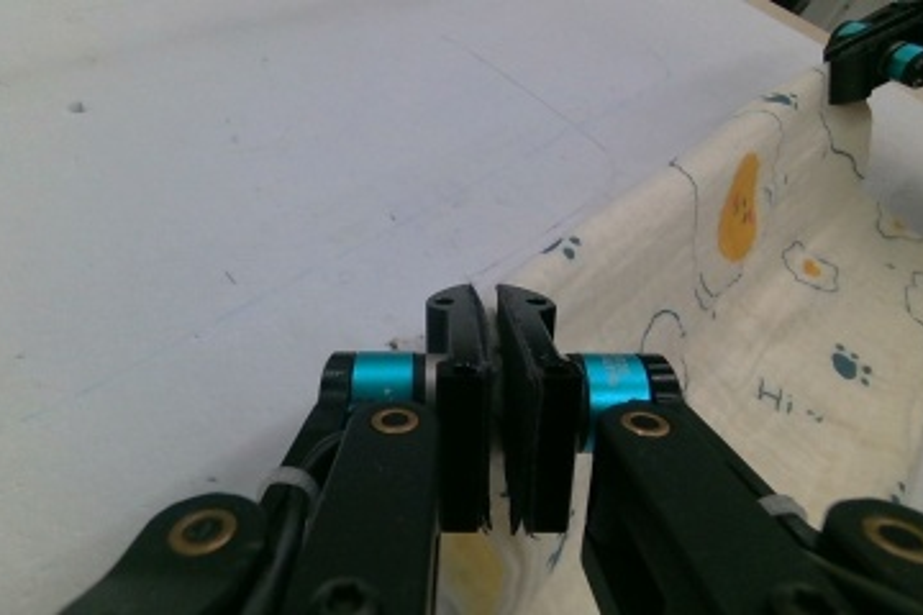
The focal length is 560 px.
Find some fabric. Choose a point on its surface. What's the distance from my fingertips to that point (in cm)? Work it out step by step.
Where the fingertips would meet: pixel (478, 344), depth ≈ 11.4 cm
Fabric: pixel (744, 272), depth ≈ 22.7 cm
Forward = object depth − fingertip depth = 22.7 − 11.4 = 11.3 cm
Right of the fingertips ≈ 11.9 cm
Down from the fingertips ≈ -2.2 cm
Total distance = √(forward² + right² + down²) = √(11.3² + 11.9² + (-2.2)²) = 16.6 cm
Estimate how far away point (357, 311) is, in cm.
18.4
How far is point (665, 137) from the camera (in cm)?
30.2
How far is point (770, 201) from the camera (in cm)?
23.5
